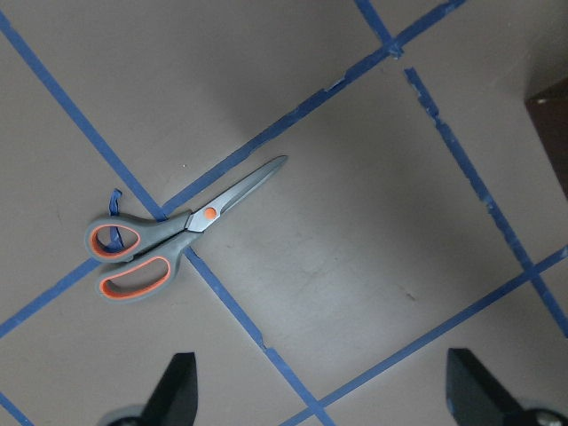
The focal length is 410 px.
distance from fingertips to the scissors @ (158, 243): 203 mm
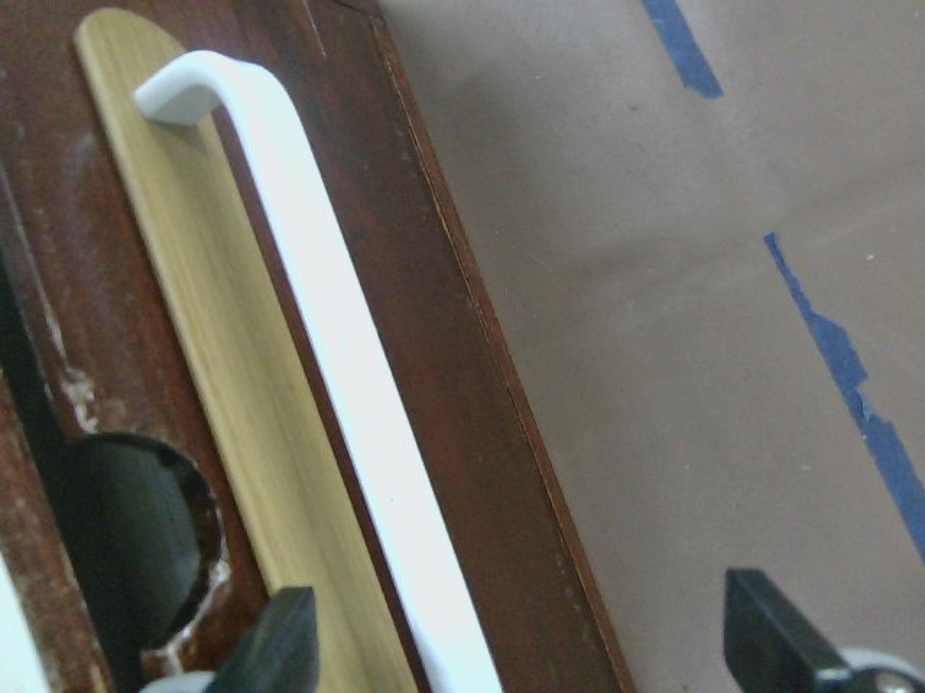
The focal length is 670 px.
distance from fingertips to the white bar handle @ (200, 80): 133 mm
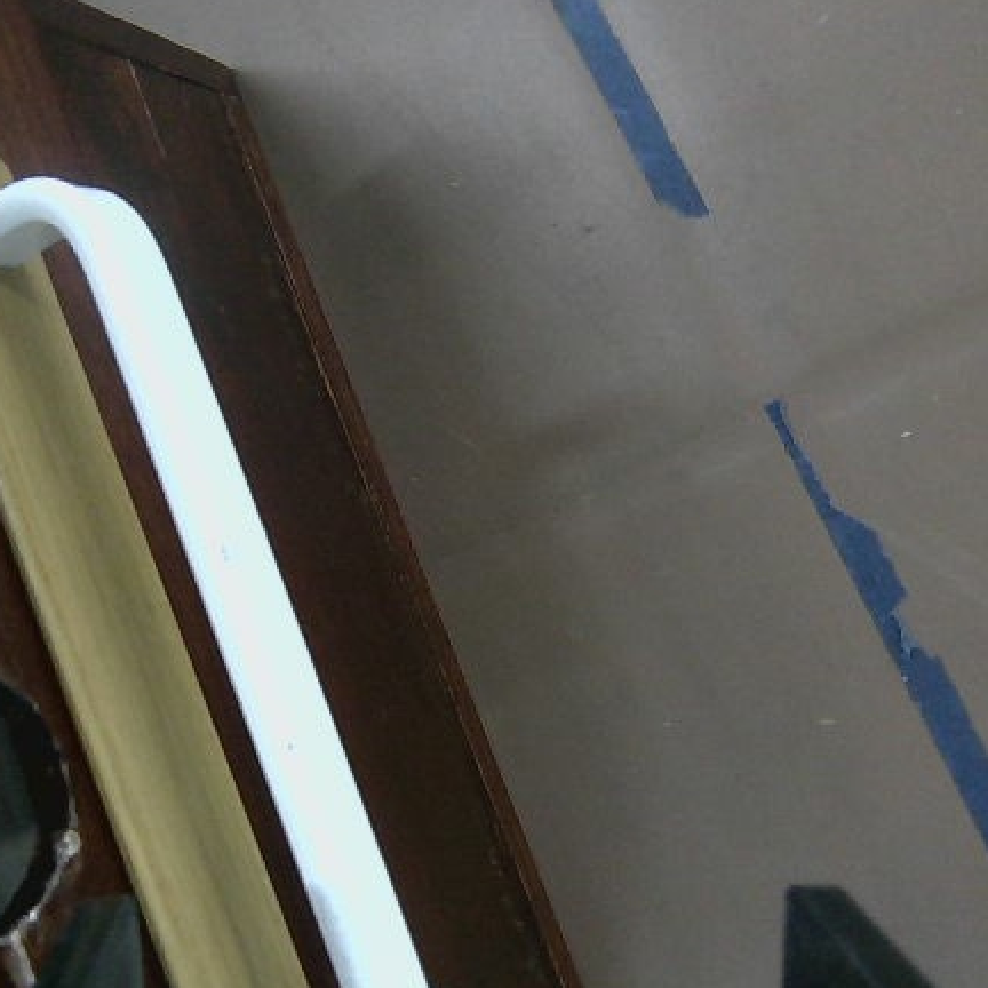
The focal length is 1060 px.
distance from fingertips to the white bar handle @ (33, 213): 130 mm
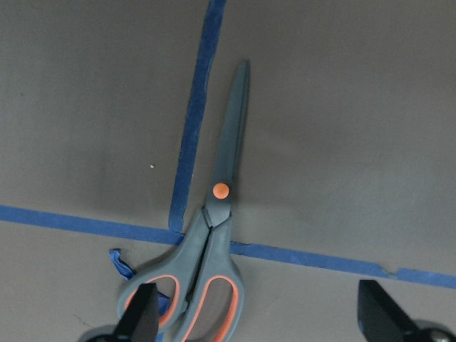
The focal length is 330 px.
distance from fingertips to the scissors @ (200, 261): 62 mm
